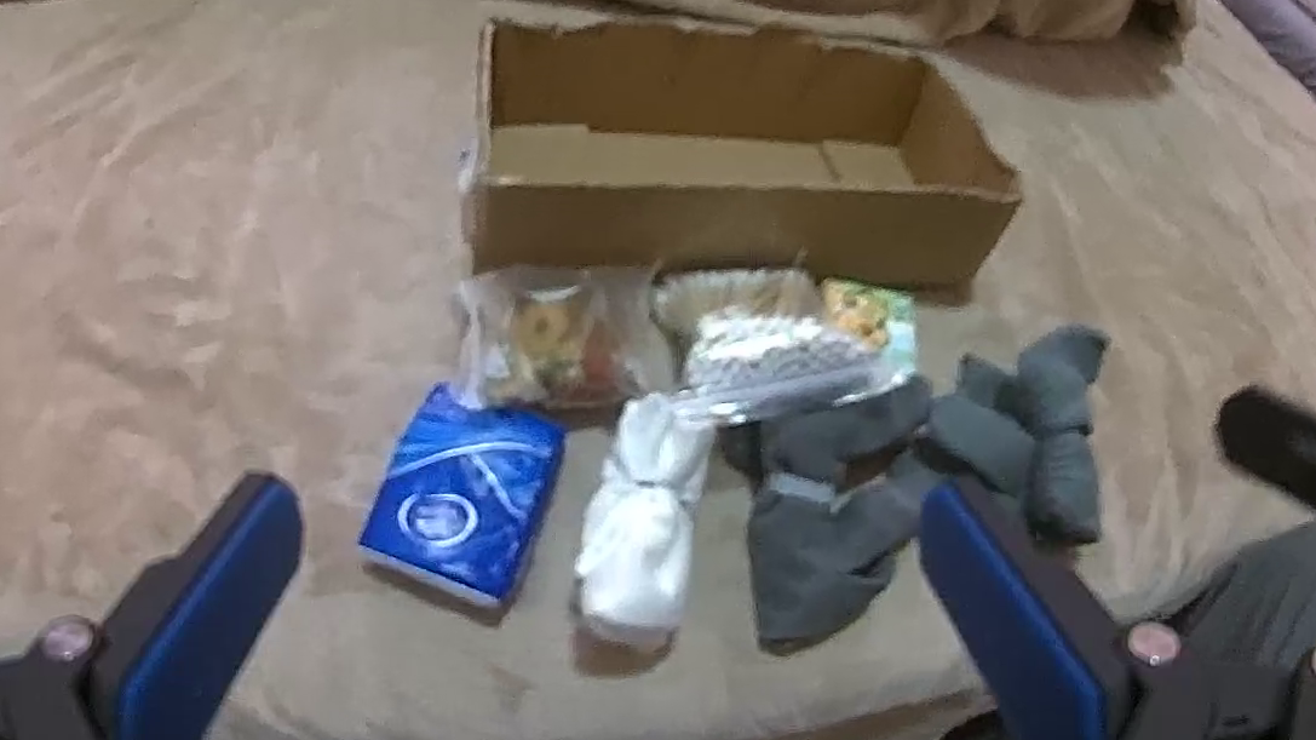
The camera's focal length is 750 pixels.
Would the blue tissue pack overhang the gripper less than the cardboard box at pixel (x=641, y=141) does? Yes
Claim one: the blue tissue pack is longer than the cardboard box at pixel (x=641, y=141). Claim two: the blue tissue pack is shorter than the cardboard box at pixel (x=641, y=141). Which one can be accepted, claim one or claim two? Claim two
